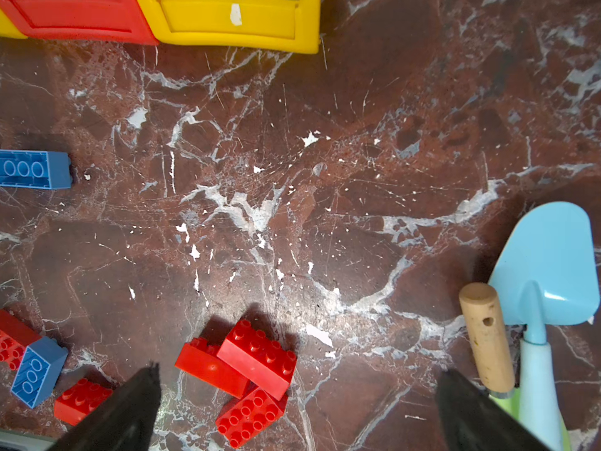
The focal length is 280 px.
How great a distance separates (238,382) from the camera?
0.782ft

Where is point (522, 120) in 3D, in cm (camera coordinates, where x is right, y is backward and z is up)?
(15.5, -19.9, 6.8)

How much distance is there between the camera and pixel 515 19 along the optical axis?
0.190 meters

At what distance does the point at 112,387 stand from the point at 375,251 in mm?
313

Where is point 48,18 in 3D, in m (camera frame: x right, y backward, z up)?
(-0.191, -0.206, 0.147)

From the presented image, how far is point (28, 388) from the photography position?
0.302 metres

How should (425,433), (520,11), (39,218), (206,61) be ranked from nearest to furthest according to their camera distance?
(520,11)
(206,61)
(425,433)
(39,218)

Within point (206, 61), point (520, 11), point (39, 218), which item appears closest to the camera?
point (520, 11)

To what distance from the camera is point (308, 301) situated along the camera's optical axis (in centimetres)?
24.9

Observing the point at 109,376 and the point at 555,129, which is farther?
the point at 109,376

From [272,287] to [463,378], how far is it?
18.3 cm

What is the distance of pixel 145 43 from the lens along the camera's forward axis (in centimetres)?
20.9

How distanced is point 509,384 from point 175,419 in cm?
30.8

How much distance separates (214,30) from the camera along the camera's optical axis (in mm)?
189

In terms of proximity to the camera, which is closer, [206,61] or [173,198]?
[206,61]

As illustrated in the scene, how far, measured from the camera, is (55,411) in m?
0.286

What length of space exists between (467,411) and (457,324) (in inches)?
6.82

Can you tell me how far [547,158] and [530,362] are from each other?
0.450 ft

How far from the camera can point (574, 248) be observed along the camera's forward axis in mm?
191

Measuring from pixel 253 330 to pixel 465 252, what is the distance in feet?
0.612

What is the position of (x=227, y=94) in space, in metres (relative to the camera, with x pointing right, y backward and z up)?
(-0.061, -0.231, 0.102)

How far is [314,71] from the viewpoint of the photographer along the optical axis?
21.6 cm
